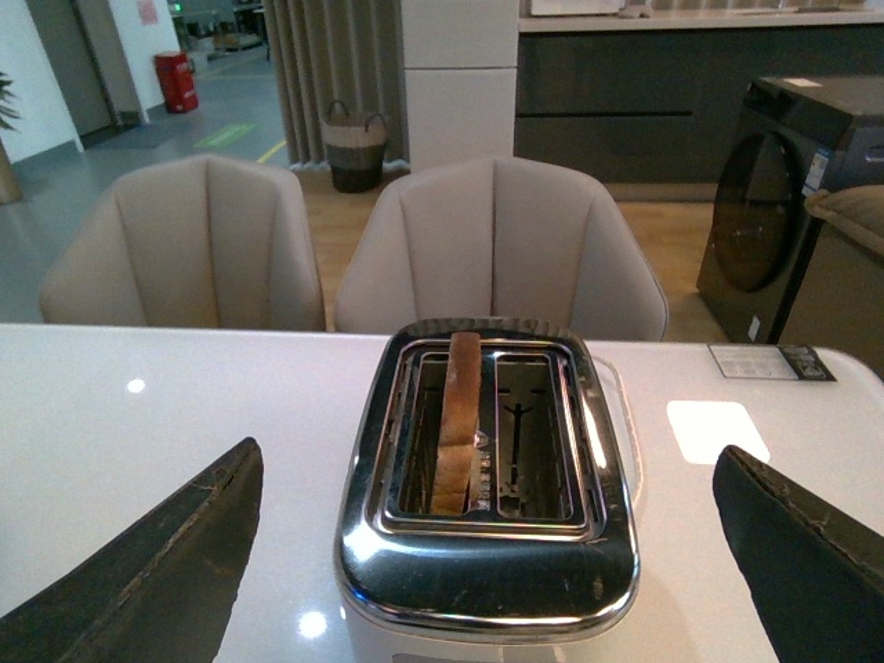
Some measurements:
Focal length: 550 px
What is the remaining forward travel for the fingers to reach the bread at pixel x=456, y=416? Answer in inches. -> Looks like 6.0 in.
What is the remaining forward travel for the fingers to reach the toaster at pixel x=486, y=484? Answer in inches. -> Looks like 5.5 in.
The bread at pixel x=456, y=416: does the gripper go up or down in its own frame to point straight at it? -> You'd move down.
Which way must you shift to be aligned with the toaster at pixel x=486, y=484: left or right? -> From what I can see, right.
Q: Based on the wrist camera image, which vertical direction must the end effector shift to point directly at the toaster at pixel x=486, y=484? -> Down, in the camera frame.
